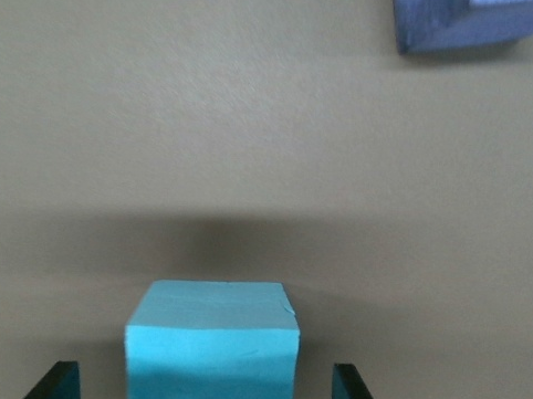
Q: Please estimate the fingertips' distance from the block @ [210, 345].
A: 2.2 cm away.
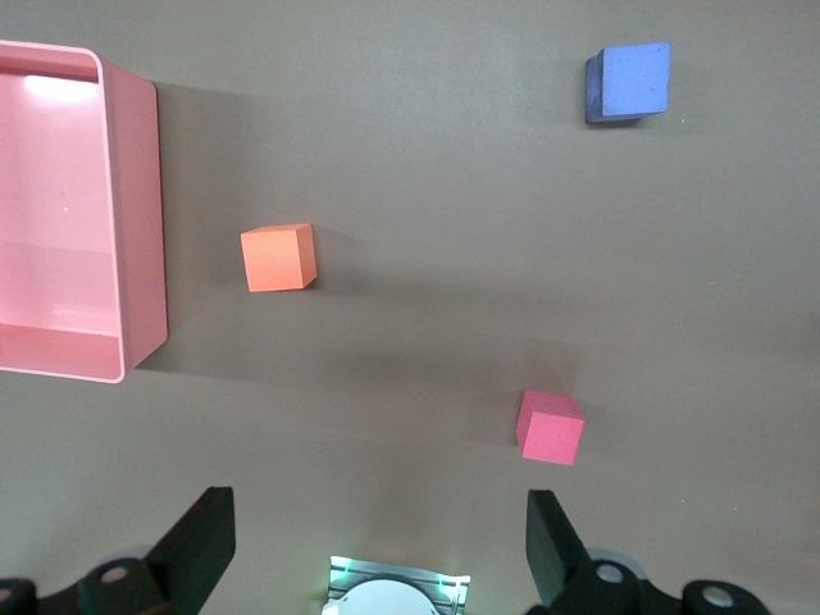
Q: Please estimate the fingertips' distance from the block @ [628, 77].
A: 44.6 cm away.
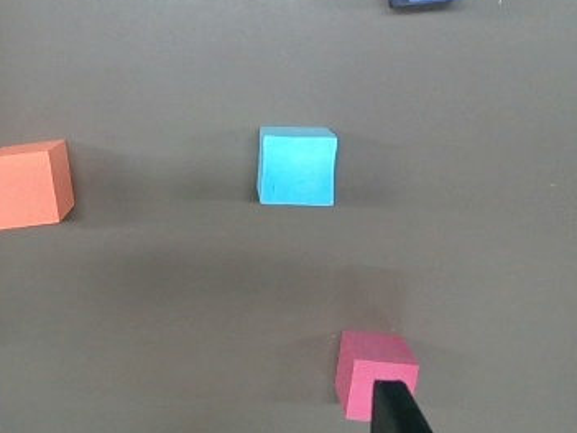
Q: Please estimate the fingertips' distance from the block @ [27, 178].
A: 39.6 cm away.
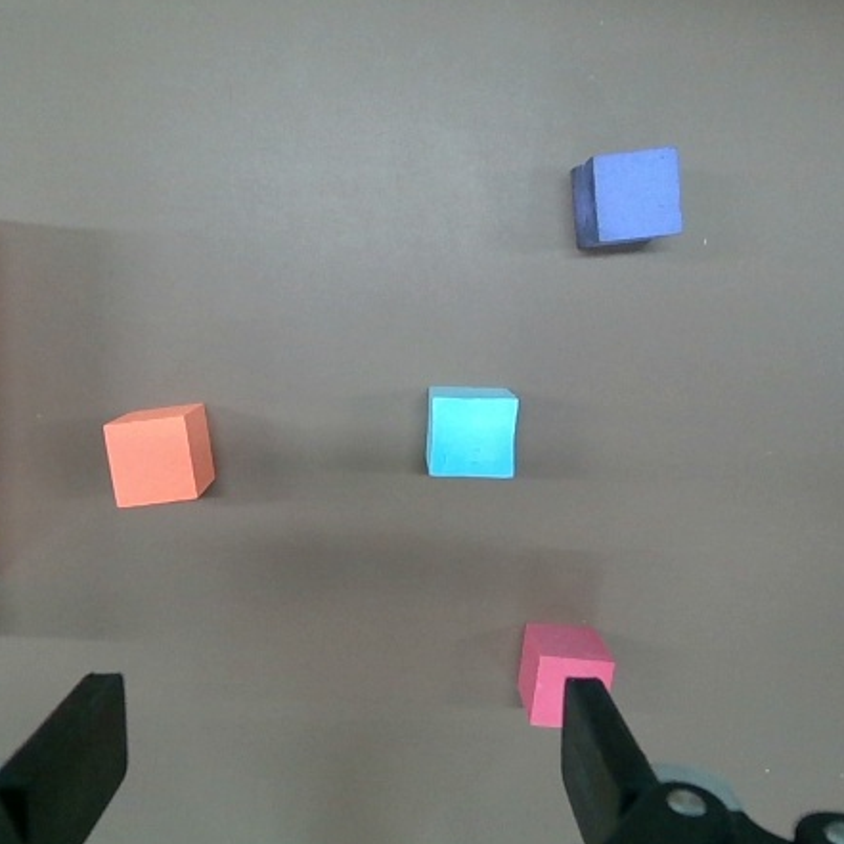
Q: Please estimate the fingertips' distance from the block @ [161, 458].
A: 40.0 cm away.
